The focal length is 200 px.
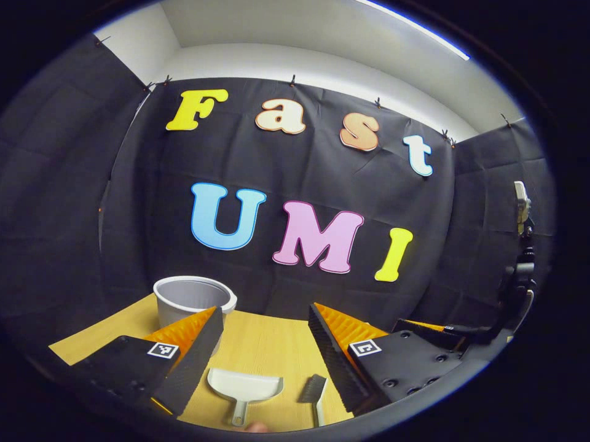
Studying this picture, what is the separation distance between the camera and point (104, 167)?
16.31 inches

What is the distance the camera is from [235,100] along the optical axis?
1.731 feet

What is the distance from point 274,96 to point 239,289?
0.732m

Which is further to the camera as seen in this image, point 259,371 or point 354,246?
point 354,246

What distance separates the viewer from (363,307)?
1.978 feet

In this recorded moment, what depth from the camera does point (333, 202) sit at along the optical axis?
0.582 metres

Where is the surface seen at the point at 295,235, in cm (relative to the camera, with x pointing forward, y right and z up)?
(57.9, 0.3, -4.8)

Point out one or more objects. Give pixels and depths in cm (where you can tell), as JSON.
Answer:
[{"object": "small white dustpan", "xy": [244, 387]}, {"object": "wooden desktop", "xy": [262, 344], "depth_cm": 44.1}, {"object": "small broom", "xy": [314, 392]}, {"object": "grey garbage bin", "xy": [192, 299]}]

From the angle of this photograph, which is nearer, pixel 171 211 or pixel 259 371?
pixel 259 371

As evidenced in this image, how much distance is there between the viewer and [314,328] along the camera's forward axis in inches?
4.59

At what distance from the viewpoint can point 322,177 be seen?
0.568 meters

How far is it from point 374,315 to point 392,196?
481mm

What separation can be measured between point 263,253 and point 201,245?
200mm

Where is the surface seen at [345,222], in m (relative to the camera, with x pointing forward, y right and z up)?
(0.592, 0.157, -0.005)

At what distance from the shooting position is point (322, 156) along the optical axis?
0.557 meters

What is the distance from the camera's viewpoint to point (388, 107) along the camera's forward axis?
55.5 cm

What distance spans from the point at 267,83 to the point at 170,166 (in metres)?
0.475

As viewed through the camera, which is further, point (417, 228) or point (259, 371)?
point (417, 228)
